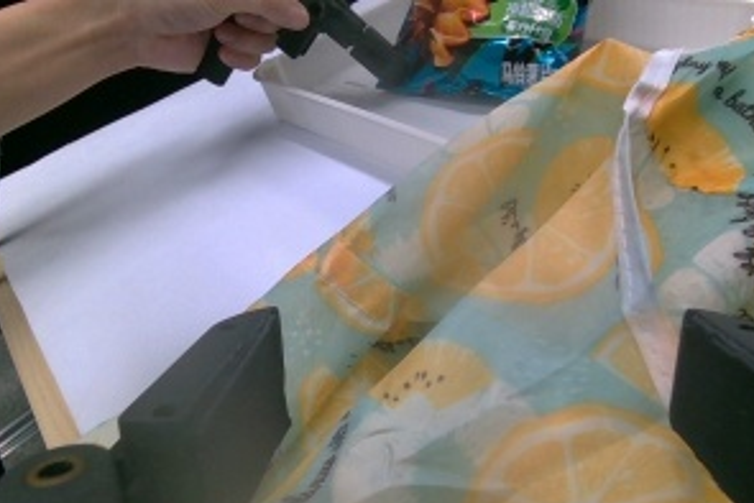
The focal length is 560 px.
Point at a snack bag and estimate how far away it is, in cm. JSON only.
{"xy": [484, 44], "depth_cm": 36.3}
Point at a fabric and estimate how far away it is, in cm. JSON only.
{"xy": [732, 177], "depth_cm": 13.4}
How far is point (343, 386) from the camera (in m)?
0.17
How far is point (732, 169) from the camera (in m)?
0.14
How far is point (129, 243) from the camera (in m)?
0.37
